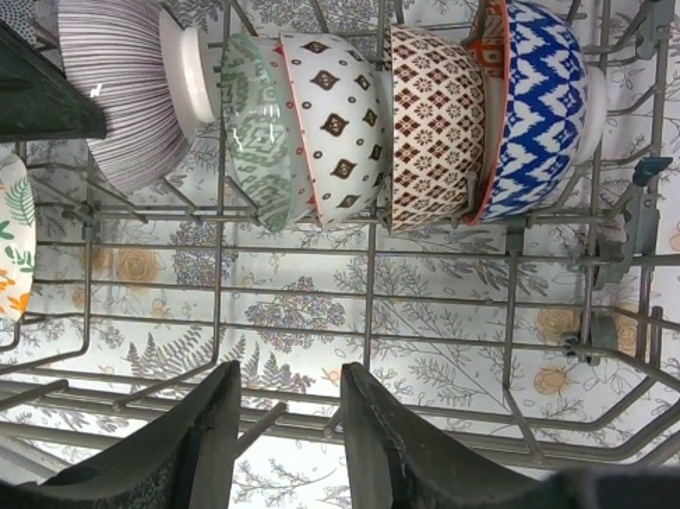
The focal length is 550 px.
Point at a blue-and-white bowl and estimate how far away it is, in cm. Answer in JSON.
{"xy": [528, 50], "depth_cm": 23.2}
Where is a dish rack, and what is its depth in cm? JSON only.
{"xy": [363, 294], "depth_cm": 39.6}
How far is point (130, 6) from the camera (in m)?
0.262
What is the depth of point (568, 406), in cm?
36.3
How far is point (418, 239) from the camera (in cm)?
38.6
